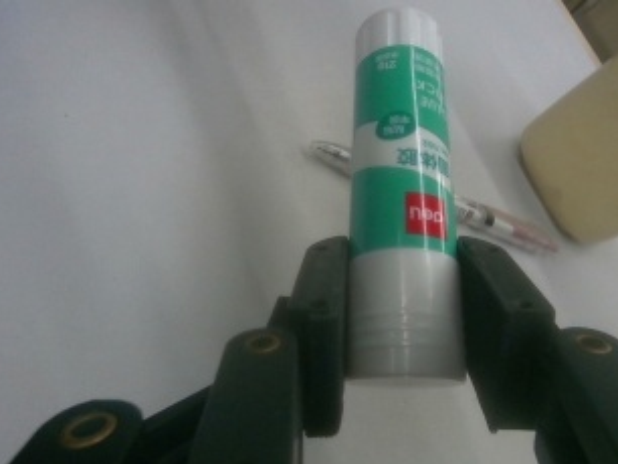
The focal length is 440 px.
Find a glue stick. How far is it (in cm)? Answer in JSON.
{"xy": [406, 348], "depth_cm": 7.4}
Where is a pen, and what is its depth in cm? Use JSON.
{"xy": [487, 218], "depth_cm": 21.4}
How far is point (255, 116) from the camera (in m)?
0.176
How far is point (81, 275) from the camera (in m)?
0.121
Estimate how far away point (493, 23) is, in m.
0.340
